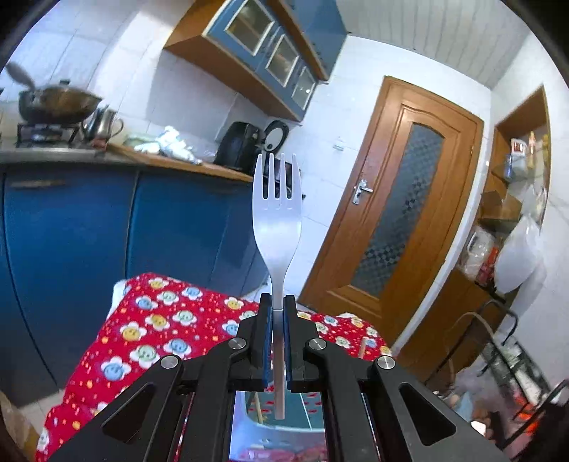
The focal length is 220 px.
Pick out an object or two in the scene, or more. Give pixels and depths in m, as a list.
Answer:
- silver fork (277, 217): 0.113 m
- wooden door (398, 213): 1.325 m

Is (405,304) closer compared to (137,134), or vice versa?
(137,134)

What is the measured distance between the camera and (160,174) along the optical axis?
0.530 metres

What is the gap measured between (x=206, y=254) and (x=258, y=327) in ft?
2.874

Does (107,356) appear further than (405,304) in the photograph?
No

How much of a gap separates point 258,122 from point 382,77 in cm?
106.4

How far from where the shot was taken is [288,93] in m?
1.162

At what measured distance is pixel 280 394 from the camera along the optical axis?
0.361 ft

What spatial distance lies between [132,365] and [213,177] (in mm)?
662

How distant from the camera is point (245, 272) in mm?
1357

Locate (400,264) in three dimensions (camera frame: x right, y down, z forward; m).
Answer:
(0.841, 0.147, 1.360)

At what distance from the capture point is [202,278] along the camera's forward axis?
952 millimetres

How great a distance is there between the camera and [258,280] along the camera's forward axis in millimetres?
1600

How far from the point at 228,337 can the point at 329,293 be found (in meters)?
1.337

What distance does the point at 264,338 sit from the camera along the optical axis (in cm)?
8.0

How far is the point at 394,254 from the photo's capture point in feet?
4.506

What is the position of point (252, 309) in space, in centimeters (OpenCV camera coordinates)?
(-5.6, 13.7, 43.8)

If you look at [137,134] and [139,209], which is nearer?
[139,209]
